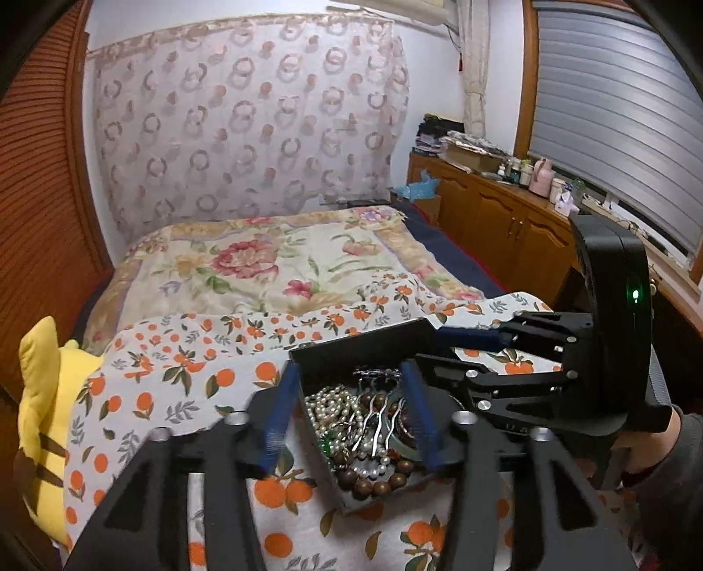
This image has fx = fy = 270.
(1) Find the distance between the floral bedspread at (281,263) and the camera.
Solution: approximately 36.8 in
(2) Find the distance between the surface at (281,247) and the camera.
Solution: approximately 40.4 in
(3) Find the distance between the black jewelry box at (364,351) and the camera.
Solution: approximately 9.1 in
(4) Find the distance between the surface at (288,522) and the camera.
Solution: approximately 5.6 in
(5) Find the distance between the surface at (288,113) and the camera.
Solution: approximately 58.8 in
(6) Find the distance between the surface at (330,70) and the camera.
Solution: approximately 53.8 in
